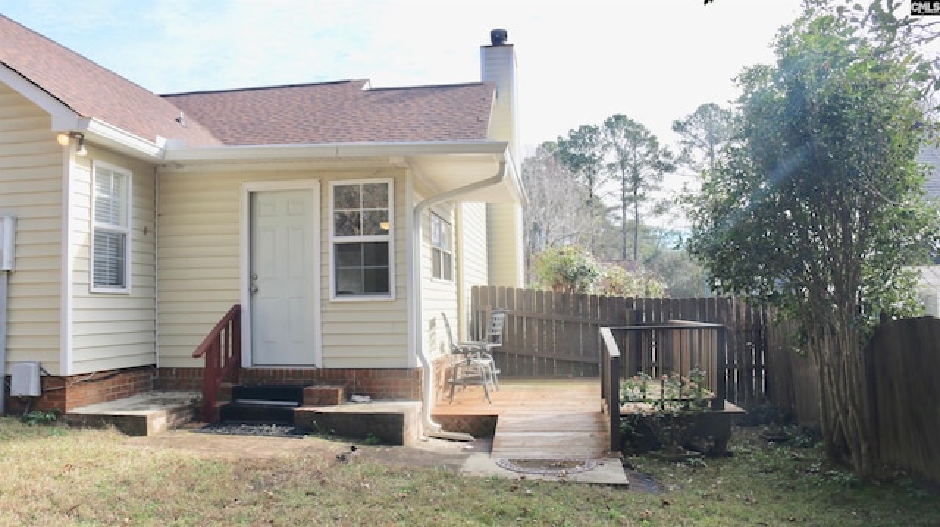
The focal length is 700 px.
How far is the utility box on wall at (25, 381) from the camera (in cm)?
624.6
